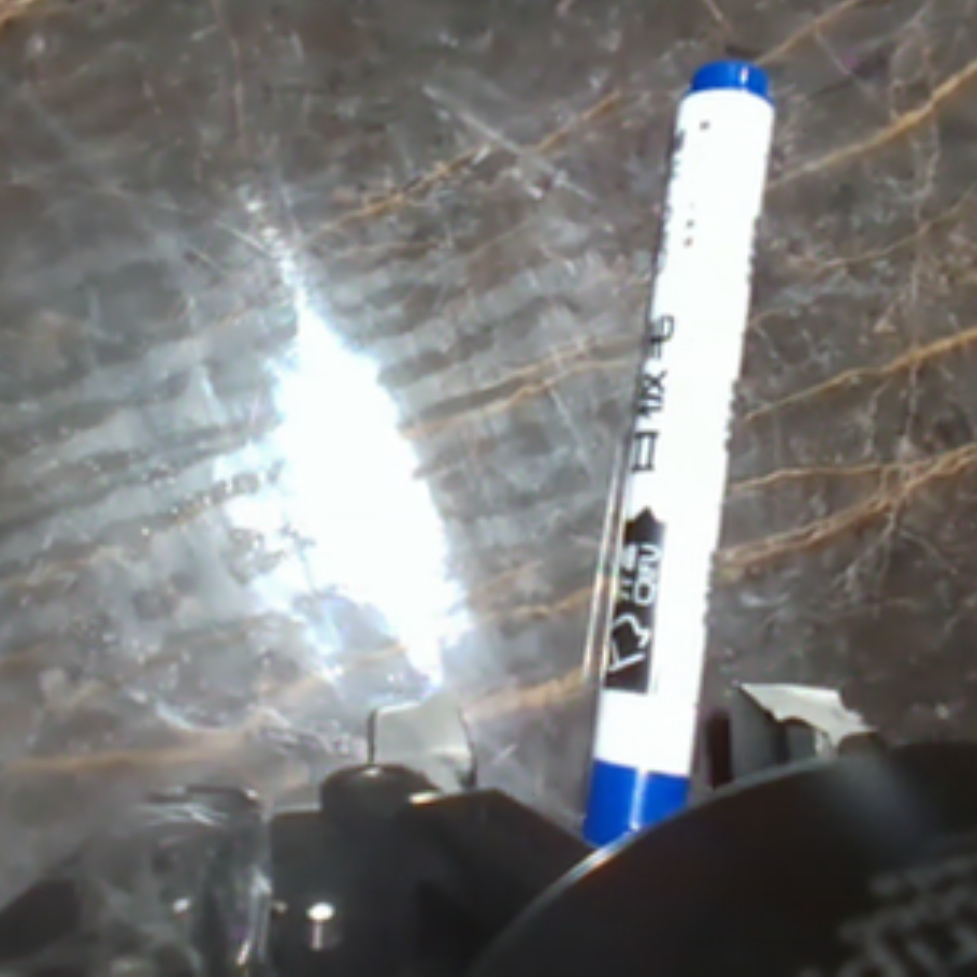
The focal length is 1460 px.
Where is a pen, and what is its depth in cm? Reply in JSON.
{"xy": [672, 482], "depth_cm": 22.2}
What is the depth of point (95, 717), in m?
0.231
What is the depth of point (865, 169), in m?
0.245
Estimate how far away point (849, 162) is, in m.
0.246
